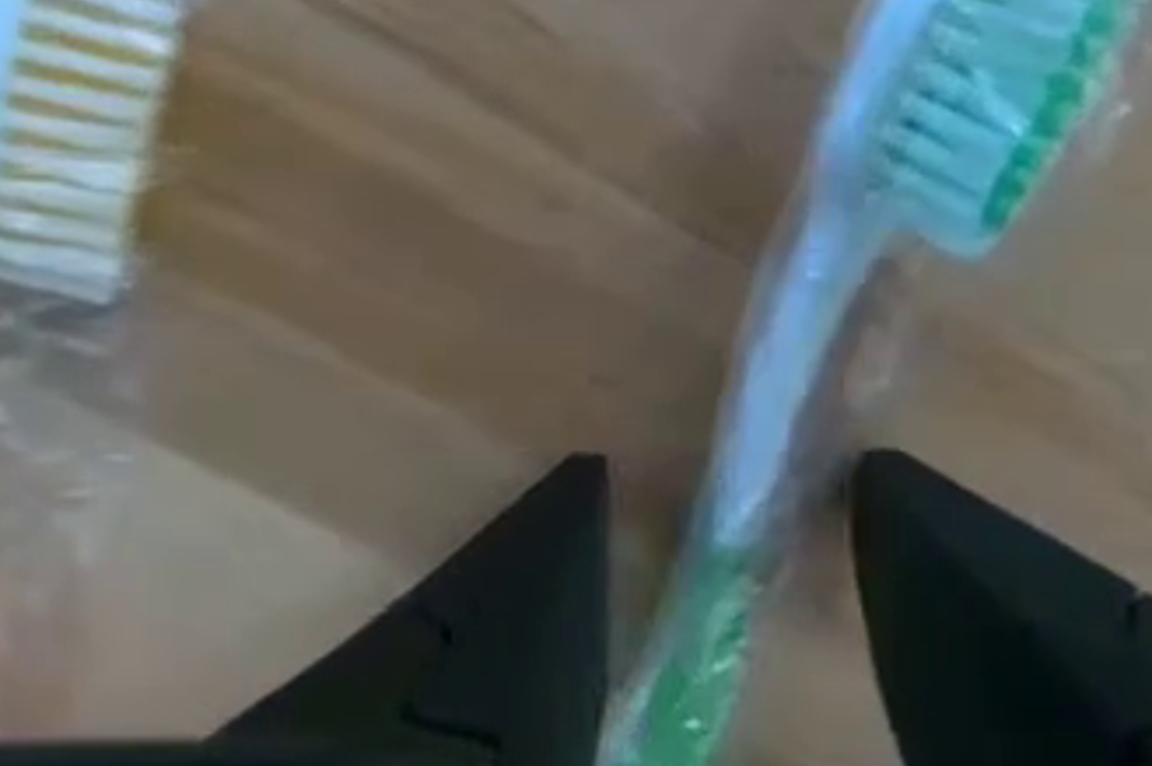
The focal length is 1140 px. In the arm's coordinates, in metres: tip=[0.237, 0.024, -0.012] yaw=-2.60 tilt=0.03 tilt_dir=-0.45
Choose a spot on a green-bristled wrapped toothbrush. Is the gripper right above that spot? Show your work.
Green-bristled wrapped toothbrush: pixel (807, 292)
Spot straight below the gripper: (752, 492)
Gap right in the image: about 0.004 m
Gap up in the image: about 0.021 m
Image right, in the arm's axes = (cos(yaw), sin(yaw)) = (cos(-2.60), sin(-2.60)) = (-0.857, -0.516)
Image up, in the arm's axes = (-sin(yaw), cos(yaw)) = (0.516, -0.857)
Move = gap right * image right + gap up * image up = 0.004 * (-0.857, -0.516) + 0.021 * (0.516, -0.857) = (0.007, -0.020) m
Goal = tip + move = (0.237, 0.024) + (0.007, -0.020) = (0.244, 0.004) m
Length of the move = sqrt(0.007^2 + (-0.020)^2) = 0.021 m
Lined up (within 0.02 m)? 0.021 >= 0.02, so no
